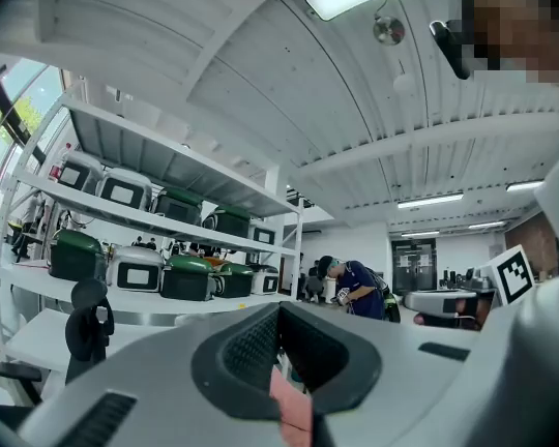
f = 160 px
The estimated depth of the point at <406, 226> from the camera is 3.82 metres.
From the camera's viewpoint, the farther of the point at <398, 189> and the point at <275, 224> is the point at <398, 189>.
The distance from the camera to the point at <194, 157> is 0.77 metres.
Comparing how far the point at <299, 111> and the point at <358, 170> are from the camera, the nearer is the point at <299, 111>.
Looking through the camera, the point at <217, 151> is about 4.89 metres away.
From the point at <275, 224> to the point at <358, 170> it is 1.52 metres.
